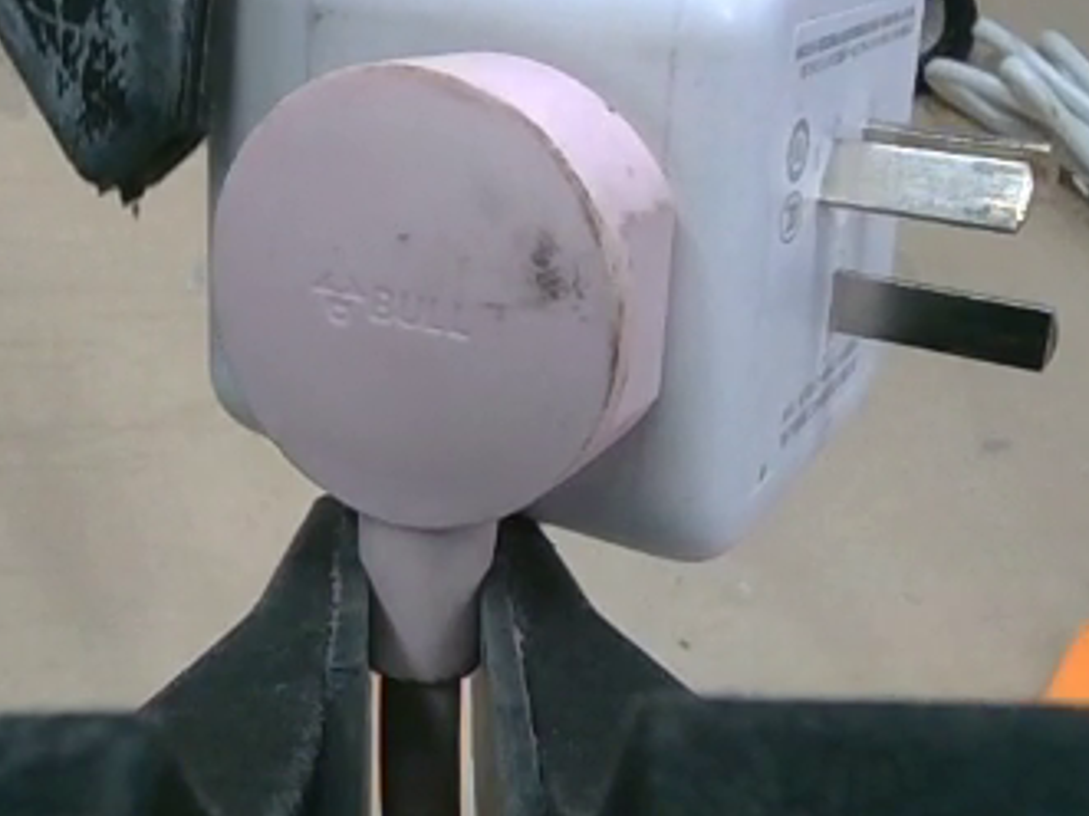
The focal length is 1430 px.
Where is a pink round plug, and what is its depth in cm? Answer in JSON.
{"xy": [445, 199], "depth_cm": 10.4}
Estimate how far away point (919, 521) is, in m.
0.39
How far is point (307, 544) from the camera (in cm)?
11.7
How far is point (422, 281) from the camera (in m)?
0.10
